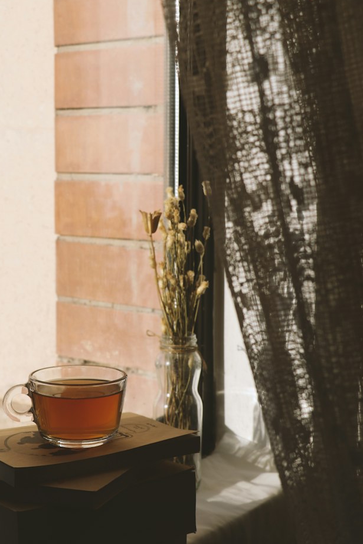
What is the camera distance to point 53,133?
1183 millimetres

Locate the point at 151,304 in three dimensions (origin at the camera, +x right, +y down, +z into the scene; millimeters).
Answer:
(-46, 51, 1214)

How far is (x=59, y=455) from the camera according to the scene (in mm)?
787

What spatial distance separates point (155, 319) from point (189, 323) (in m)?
0.12

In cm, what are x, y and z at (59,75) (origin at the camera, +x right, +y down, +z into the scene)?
(-18, -30, 118)

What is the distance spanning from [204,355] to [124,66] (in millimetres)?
483

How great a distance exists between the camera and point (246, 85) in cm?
71

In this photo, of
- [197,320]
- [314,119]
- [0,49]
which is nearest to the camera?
[314,119]

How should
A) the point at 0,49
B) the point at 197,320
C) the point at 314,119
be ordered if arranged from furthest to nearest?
1. the point at 197,320
2. the point at 0,49
3. the point at 314,119

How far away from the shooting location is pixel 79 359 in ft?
4.09

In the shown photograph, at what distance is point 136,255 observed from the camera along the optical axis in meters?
1.21

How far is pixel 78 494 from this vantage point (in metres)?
0.73

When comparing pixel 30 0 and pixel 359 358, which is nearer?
pixel 359 358

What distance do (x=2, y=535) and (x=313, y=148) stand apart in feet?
1.53

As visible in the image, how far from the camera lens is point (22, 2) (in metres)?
1.11

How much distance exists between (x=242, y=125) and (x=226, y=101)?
0.09 feet

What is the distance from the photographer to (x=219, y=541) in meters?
1.01

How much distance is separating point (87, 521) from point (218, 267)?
621 millimetres

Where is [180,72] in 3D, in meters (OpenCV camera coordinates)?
(0.00, -0.18, 0.71)

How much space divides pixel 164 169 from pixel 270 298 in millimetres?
530

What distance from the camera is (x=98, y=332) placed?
1241 mm

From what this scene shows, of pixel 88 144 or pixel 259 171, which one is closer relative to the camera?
pixel 259 171

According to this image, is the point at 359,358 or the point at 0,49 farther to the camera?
the point at 0,49
